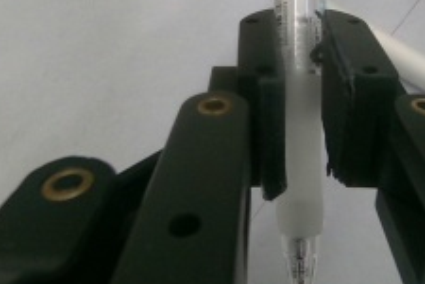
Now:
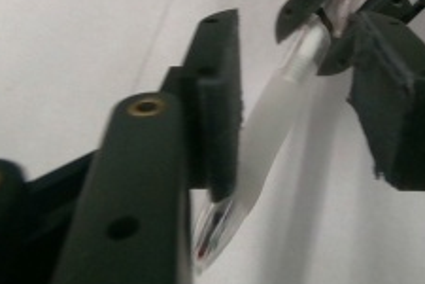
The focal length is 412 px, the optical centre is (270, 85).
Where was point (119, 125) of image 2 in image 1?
on the gripper
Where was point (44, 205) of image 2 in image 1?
on the gripper
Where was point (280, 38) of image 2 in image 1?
moved
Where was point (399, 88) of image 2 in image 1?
on the gripper
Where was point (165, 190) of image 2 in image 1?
on the gripper
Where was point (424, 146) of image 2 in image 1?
on the gripper
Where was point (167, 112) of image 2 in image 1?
on the gripper
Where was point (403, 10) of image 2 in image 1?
moved
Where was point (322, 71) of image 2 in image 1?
moved
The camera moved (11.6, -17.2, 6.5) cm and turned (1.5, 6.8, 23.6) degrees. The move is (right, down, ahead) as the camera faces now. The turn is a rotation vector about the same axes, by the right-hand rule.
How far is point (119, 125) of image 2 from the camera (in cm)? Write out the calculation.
In image 1: it moves with the camera, so can't triangulate
Depth by eye ≈ 7.1 cm
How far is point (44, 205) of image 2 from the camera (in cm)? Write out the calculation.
In image 1: it moves with the camera, so can't triangulate
Depth by eye ≈ 6.3 cm
